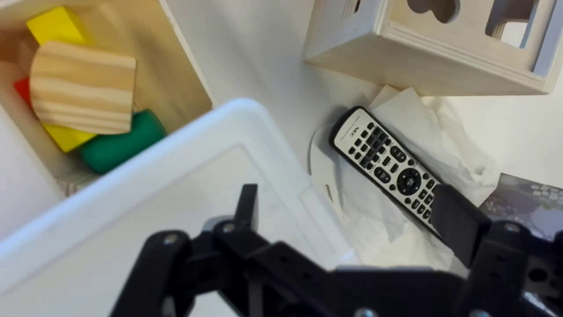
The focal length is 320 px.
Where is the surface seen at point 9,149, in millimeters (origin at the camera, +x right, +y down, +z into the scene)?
(-228, -8, 269)

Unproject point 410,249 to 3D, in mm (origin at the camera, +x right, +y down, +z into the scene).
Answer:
(148, 106, 381)

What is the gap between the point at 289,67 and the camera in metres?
0.316

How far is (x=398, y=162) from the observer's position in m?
0.336

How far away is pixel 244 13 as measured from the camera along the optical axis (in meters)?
0.297

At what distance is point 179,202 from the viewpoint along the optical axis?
186 mm

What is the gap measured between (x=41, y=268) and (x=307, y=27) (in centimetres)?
27.9

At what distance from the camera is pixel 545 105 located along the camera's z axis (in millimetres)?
398

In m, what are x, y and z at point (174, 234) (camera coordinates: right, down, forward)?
(-0.037, 0.025, 0.108)

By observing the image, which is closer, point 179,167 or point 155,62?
point 179,167

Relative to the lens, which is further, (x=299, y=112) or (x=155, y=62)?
(x=299, y=112)

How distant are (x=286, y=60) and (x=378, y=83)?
9.9 centimetres

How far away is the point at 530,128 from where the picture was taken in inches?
15.69

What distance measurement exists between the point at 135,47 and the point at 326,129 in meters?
0.192

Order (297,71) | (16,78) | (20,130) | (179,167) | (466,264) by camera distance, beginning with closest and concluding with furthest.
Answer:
(466,264) < (179,167) < (20,130) < (16,78) < (297,71)

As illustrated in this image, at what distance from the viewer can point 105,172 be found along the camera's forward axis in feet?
0.862

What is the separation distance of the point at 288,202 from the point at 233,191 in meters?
0.038

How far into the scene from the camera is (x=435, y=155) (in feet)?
1.059

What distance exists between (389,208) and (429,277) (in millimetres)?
248

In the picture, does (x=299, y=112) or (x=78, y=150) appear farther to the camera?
(x=299, y=112)

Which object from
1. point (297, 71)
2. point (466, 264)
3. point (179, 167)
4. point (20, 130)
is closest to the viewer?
point (466, 264)

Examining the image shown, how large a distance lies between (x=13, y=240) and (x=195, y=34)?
8.15 inches

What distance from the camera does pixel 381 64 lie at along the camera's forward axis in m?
0.249
